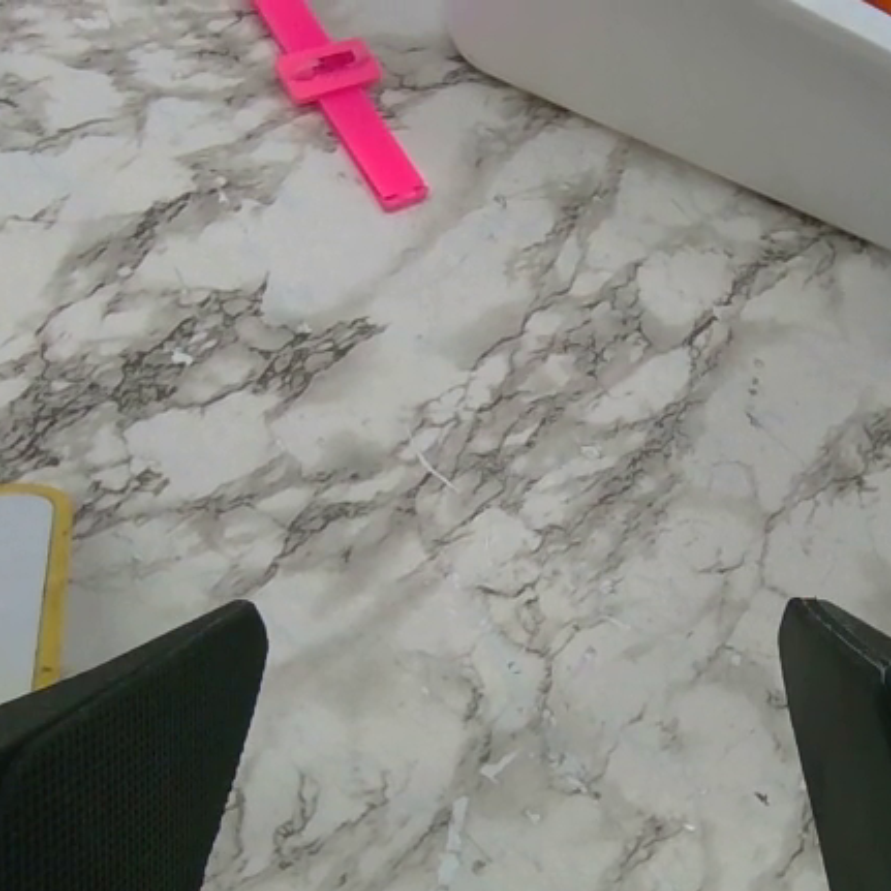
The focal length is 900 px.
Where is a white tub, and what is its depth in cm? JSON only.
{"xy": [803, 94], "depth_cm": 43.9}
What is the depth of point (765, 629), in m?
0.447
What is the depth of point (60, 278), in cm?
38.1
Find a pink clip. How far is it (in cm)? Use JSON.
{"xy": [327, 71], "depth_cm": 44.8}
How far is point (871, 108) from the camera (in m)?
0.437
